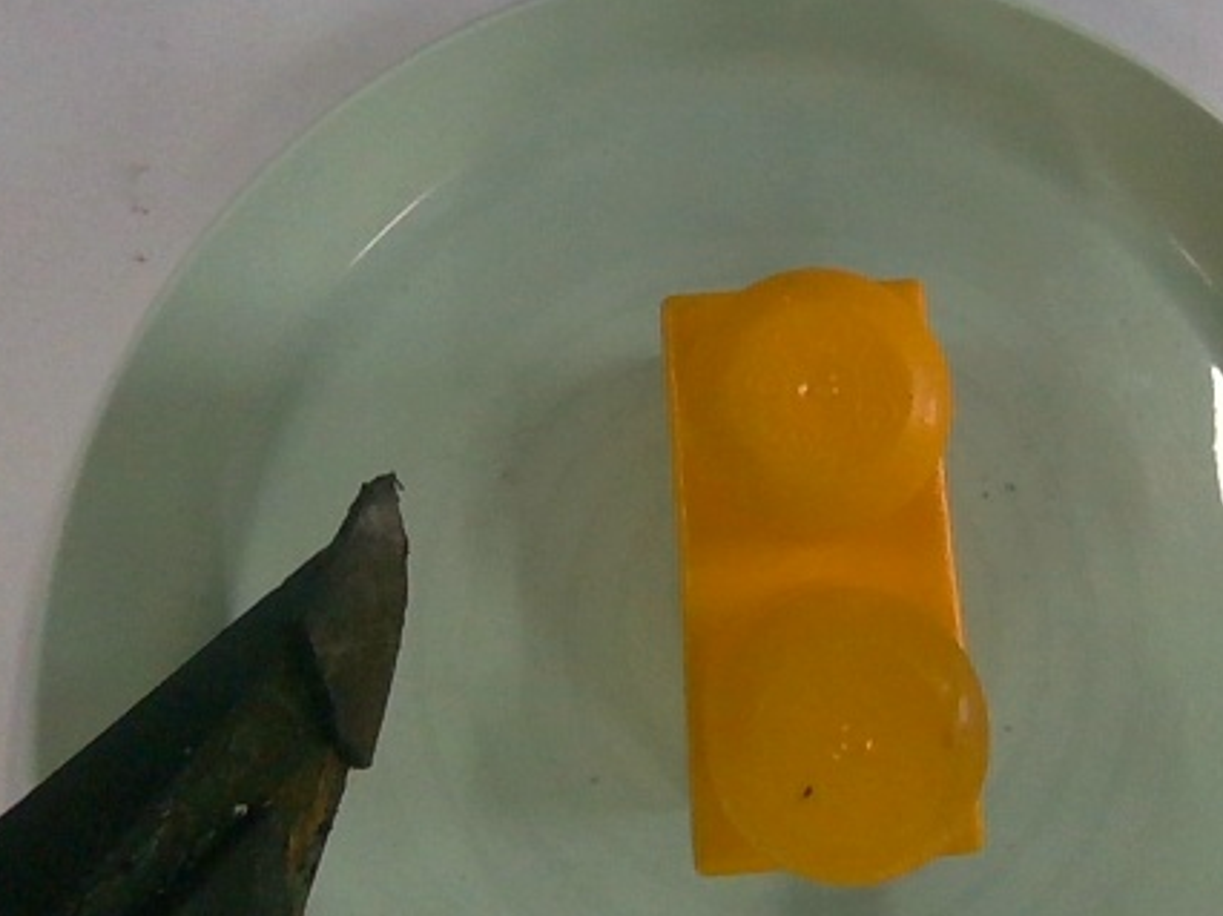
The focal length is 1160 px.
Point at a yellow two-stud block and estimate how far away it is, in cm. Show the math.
Pixel: (825, 569)
Edges: (809, 270), (847, 886)
Size in the image = sqrt((847 - 809)^2 + (886 - 270)^2) = 617 px
Actual size: about 5.5 cm
Distance from the camera = focal length * actual size / size in the image = 1160 * 5.5 / 617 = 10.3 cm
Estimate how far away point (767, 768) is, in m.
0.10
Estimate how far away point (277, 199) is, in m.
0.15
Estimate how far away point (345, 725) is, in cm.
9.0
